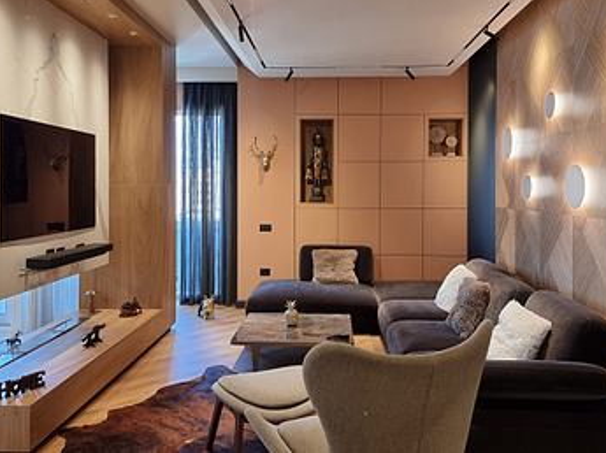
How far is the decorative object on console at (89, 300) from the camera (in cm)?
522.3
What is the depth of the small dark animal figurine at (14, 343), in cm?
394.3
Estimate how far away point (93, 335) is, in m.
4.21
